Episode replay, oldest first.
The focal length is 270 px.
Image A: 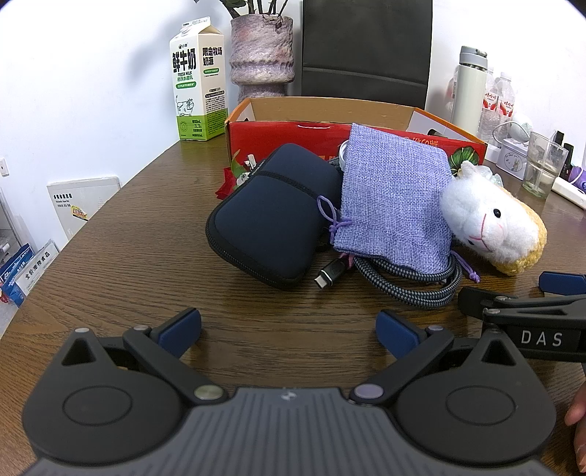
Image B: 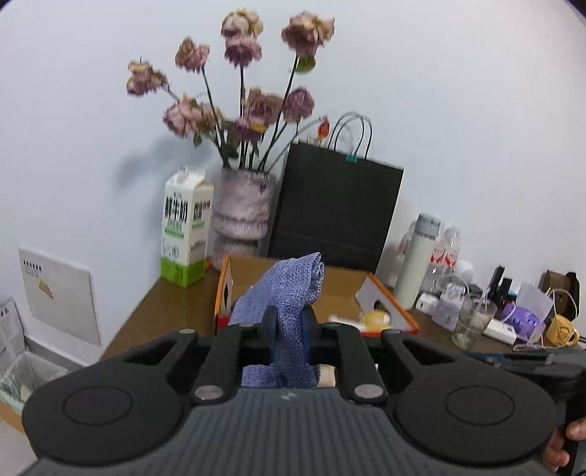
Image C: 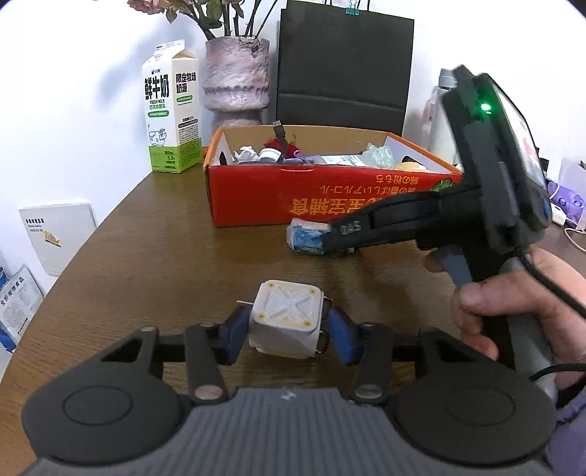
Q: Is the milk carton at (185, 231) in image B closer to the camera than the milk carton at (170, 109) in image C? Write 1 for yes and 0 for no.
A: 0
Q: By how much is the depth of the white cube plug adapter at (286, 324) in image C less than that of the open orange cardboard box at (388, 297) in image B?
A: 14.7 inches.
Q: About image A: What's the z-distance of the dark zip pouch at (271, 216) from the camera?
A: ~6.7 inches.
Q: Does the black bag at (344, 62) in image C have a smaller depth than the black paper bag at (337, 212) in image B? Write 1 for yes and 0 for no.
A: 1
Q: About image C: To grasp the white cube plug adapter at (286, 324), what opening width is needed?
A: ~1.4 inches.
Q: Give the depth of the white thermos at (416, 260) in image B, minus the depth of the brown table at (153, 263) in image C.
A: 13.8 inches.
